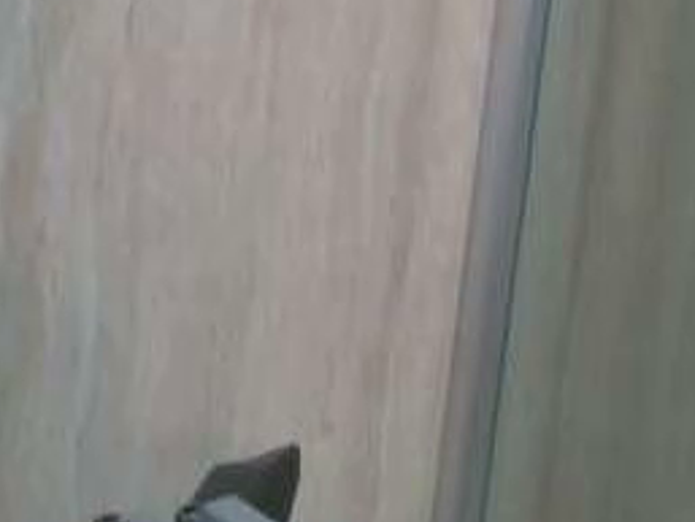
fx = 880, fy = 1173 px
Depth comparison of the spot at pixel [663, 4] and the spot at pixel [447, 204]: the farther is the spot at pixel [447, 204].
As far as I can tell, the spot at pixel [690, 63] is 0.648 m from the camera.
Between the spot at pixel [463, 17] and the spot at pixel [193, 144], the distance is 0.258 m.
